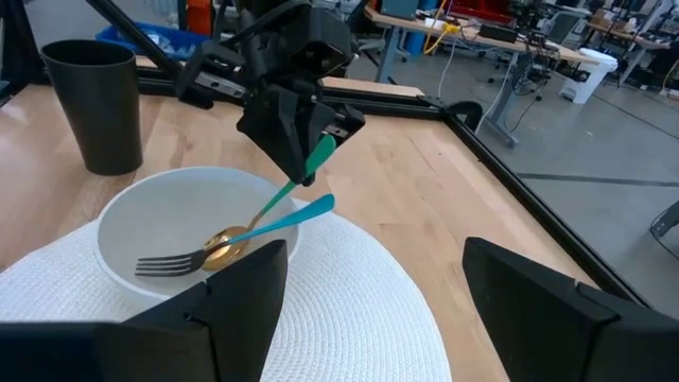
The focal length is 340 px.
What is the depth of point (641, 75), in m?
5.081
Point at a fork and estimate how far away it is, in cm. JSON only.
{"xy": [166, 265], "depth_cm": 29.0}
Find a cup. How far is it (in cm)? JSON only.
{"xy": [104, 144], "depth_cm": 36.6}
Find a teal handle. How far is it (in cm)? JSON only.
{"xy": [321, 205], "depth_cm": 28.0}
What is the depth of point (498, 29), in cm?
229.0
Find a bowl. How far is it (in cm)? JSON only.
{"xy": [166, 213], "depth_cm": 30.7}
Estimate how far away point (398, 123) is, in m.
0.665
